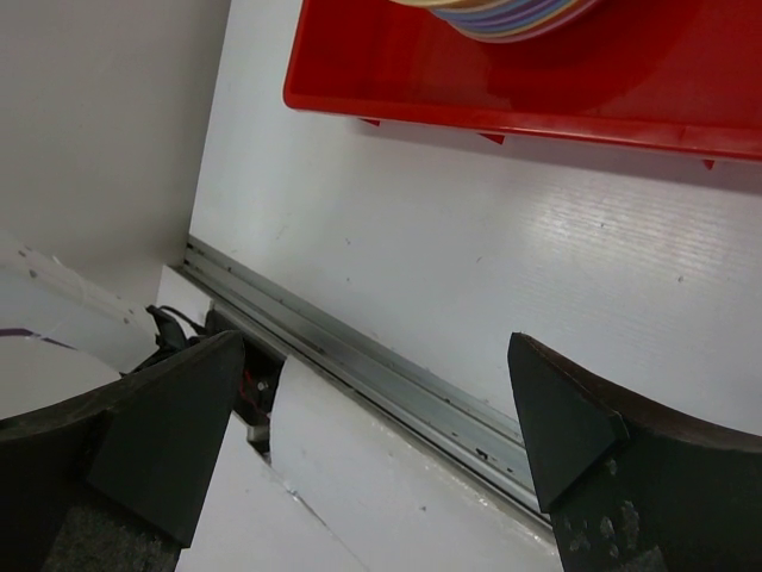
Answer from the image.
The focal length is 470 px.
### Is 60 cm more than the distance from the fingertips to the red plastic bin located at <655, 74>?
yes

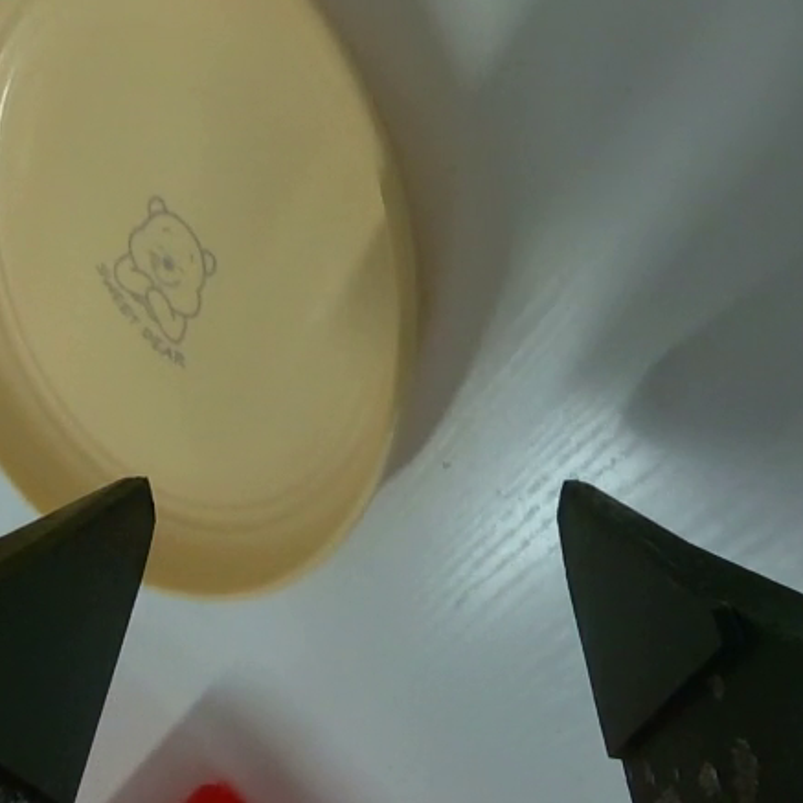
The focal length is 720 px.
### Is 30 cm more than the distance from the fingertips to the yellow plate located at <149, 206>?
yes

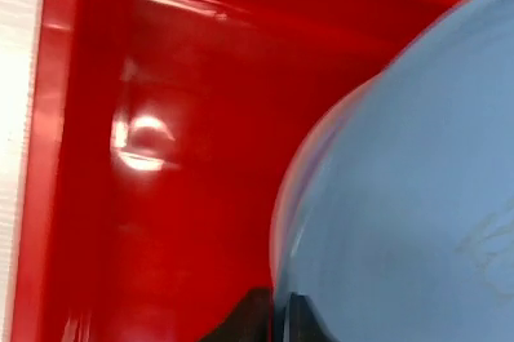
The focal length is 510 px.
### Is 5.2 cm more than the distance from the fingertips to the light blue plate located at <501, 220>?
no

